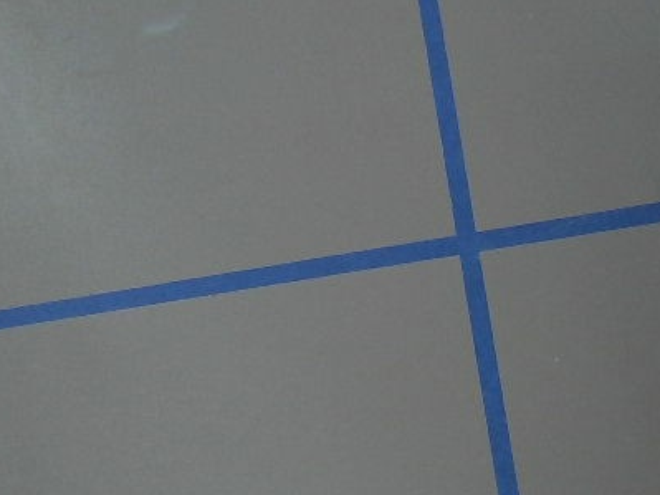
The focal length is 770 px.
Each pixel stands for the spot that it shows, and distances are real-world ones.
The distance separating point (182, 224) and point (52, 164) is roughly 3 inches.
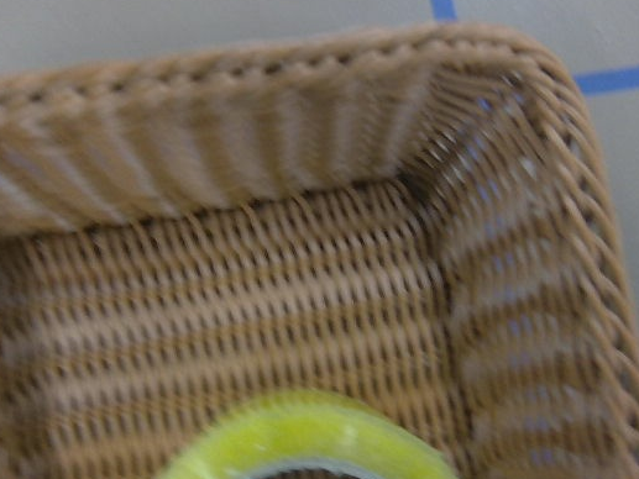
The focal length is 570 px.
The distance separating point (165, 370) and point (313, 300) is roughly 3 inches.
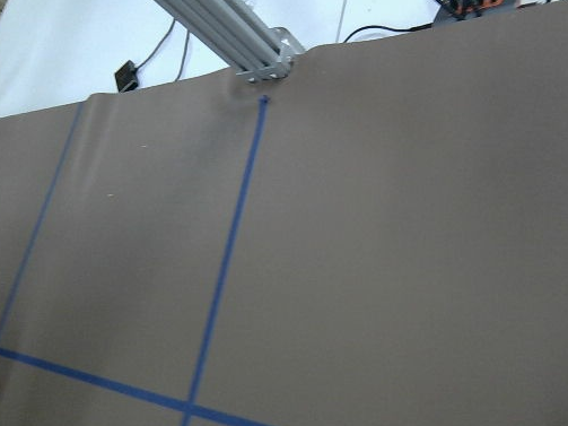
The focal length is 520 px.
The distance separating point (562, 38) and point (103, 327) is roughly 23 inches.
